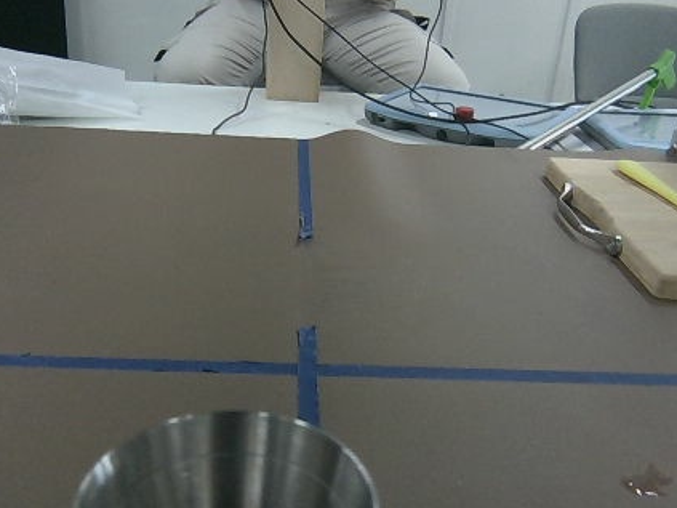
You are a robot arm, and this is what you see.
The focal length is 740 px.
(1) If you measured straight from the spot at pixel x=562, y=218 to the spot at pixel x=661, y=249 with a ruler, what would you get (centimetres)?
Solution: 9.5
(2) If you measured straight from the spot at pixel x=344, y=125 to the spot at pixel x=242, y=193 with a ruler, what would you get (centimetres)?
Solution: 63.4
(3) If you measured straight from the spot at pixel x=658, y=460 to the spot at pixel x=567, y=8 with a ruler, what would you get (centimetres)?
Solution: 256.8
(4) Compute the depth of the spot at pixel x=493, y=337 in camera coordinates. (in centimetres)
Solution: 40.1
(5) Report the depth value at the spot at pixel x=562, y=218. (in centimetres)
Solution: 56.6
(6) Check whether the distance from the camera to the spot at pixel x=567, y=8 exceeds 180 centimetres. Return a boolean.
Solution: True
